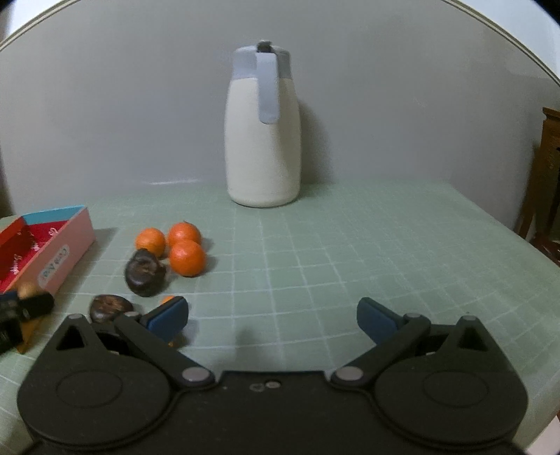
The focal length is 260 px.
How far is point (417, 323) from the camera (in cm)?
7.9
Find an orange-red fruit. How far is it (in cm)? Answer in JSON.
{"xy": [187, 258], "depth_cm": 25.8}
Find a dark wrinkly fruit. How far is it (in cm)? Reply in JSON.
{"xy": [144, 272], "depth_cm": 24.0}
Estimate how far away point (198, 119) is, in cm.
46.7
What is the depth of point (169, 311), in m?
0.11
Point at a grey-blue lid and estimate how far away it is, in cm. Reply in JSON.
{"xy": [244, 56], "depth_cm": 31.8}
